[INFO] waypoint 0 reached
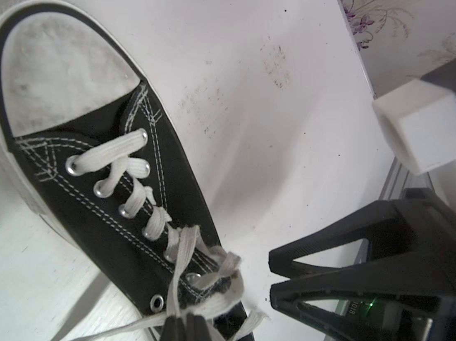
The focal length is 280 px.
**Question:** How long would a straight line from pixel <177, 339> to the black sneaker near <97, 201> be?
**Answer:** I get 74 mm.

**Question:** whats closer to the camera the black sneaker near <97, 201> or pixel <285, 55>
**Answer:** The black sneaker near <97, 201> is closer to the camera.

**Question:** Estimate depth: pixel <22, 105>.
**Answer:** 103 mm from the camera.

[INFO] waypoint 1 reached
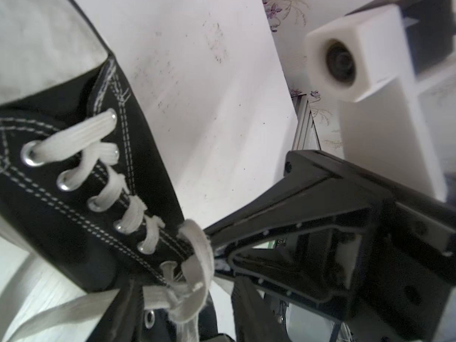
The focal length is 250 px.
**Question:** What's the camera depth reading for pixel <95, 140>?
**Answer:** It's roughly 93 mm from the lens.

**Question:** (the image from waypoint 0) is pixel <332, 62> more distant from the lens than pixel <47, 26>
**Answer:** yep

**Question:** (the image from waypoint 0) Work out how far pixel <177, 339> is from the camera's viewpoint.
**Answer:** Around 78 mm.

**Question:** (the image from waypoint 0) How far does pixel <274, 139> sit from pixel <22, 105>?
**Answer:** Looks like 215 mm.

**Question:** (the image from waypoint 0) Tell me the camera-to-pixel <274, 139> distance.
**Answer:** I'd say 277 mm.

